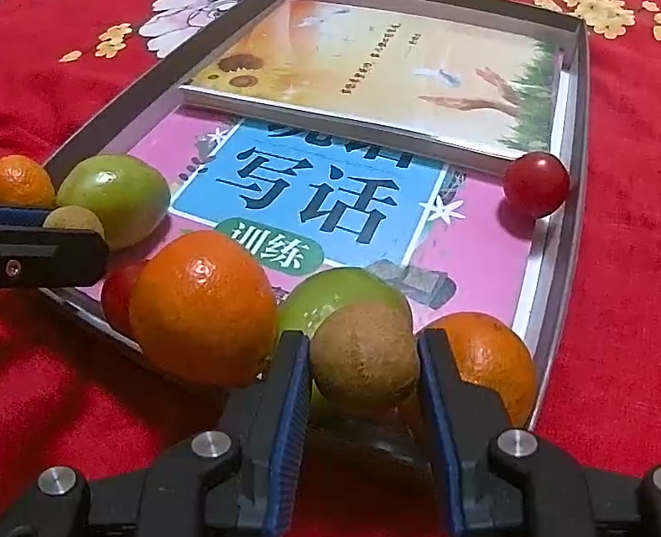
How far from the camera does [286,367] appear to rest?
103 mm

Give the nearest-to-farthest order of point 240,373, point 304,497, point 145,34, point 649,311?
1. point 240,373
2. point 304,497
3. point 649,311
4. point 145,34

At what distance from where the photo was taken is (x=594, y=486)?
7.0 centimetres

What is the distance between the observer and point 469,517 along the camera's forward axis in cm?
6.7

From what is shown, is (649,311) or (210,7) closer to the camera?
(649,311)

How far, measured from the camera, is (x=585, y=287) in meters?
0.189

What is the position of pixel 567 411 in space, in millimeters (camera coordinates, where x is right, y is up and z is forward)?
(80, -51, 159)

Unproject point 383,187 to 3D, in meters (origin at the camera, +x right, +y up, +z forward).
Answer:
(0.024, 0.037, 0.234)

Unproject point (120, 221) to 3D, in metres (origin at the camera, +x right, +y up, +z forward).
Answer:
(-0.086, 0.018, 0.198)

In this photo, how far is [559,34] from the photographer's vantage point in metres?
0.298

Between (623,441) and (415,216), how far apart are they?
0.128m

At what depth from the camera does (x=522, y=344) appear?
0.442 ft

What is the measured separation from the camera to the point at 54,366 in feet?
0.610

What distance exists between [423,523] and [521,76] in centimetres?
25.0

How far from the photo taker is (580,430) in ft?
0.504

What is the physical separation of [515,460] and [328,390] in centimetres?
4.9

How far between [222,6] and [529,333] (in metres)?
0.343

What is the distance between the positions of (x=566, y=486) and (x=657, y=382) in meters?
0.128

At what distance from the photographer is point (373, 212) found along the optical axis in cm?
22.5

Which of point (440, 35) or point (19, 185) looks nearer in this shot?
point (19, 185)

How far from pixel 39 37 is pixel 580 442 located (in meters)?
0.470

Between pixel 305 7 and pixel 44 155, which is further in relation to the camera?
pixel 305 7

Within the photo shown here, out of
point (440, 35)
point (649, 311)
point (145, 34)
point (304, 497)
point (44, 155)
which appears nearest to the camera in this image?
point (304, 497)
